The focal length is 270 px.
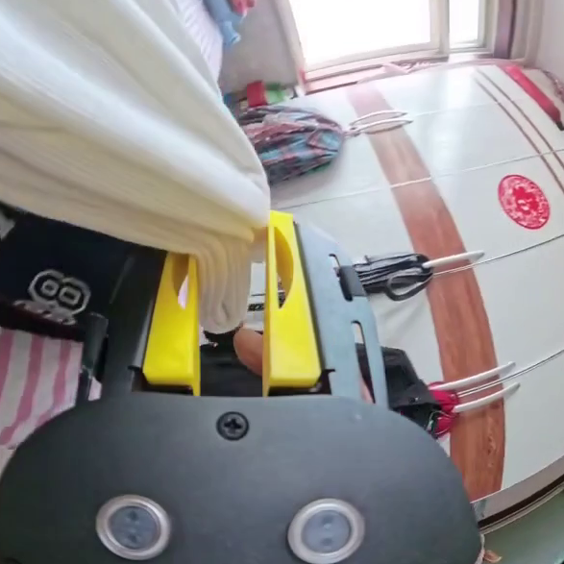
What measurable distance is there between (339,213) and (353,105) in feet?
3.831

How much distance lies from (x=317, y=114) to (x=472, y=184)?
4.051ft

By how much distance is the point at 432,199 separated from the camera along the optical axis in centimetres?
159.6

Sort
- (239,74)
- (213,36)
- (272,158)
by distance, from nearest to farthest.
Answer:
(213,36), (272,158), (239,74)

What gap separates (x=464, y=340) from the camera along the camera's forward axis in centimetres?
131.5

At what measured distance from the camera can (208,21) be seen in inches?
40.03

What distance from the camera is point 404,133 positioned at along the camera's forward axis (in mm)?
1812

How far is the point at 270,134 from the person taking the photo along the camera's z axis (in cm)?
156.7

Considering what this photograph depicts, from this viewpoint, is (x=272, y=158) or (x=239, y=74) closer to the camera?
(x=272, y=158)

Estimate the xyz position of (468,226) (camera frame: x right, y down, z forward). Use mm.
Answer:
(1169, -276, 1472)

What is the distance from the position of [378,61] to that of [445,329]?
278.9 centimetres

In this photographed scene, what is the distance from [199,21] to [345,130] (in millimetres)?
1359

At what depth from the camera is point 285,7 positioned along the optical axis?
1.619 m

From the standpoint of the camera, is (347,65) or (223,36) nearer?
(223,36)

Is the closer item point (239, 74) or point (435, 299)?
point (435, 299)

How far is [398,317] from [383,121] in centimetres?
152.6

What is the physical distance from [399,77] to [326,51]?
2.799 ft

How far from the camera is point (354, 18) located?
187.5 centimetres

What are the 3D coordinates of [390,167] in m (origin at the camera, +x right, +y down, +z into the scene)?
(0.796, -0.761, 1.741)

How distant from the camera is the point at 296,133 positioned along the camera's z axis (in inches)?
63.40

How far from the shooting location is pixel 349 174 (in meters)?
1.782

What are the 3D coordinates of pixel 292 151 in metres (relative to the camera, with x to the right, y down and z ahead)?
(0.088, -0.824, 1.602)

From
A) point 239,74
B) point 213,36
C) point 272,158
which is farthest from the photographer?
point 239,74
